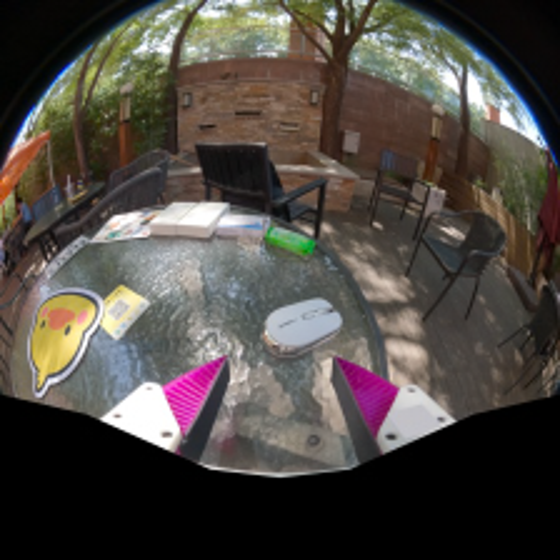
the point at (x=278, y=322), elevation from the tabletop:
21 mm
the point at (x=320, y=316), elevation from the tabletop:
18 mm
